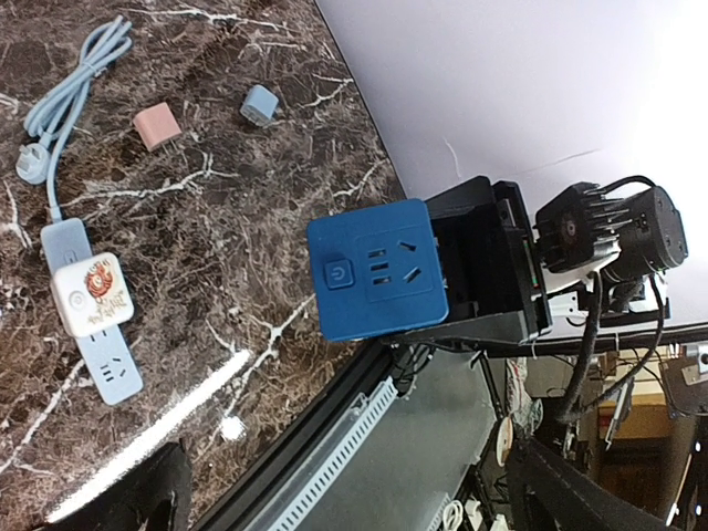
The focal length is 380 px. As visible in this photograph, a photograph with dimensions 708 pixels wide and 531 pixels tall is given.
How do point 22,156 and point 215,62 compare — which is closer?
point 22,156

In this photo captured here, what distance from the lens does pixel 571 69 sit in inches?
20.32

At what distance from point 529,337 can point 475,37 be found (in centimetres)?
61.9

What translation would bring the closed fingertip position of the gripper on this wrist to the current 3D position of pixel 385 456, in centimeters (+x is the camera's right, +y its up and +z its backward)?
(6.8, -27.2, -50.4)

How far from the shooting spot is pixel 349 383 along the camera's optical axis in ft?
1.837

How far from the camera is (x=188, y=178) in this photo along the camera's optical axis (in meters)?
0.411

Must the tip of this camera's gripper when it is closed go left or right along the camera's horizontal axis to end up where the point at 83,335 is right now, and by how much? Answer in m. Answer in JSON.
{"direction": "left", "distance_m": 0.199}

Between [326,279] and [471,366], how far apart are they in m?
0.813

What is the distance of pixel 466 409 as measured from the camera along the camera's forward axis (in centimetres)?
84.2

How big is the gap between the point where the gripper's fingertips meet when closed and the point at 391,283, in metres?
0.093

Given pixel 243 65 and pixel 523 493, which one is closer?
pixel 523 493

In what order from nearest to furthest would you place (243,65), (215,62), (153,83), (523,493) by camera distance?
(523,493)
(153,83)
(215,62)
(243,65)

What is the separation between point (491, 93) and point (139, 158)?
59.7cm

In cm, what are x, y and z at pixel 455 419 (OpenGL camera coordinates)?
(25.2, -34.8, -79.3)

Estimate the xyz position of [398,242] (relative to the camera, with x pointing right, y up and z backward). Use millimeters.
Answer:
(25, 11, -174)

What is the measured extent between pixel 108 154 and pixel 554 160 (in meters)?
0.705

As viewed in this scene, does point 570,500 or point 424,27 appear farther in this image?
point 424,27

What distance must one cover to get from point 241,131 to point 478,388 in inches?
31.88

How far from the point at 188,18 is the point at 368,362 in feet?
1.941

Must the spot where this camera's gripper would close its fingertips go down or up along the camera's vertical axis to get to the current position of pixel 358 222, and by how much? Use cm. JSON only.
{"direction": "up", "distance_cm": 7.5}

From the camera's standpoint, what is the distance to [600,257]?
14.3 cm

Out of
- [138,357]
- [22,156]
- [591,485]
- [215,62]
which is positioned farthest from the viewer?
[215,62]

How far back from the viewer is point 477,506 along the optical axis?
80.6cm

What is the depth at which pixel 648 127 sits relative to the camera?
0.481 m

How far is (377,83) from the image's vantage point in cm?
72.9

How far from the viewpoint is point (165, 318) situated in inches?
14.59

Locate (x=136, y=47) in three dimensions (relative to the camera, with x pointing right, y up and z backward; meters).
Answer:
(-0.256, 0.270, -0.365)
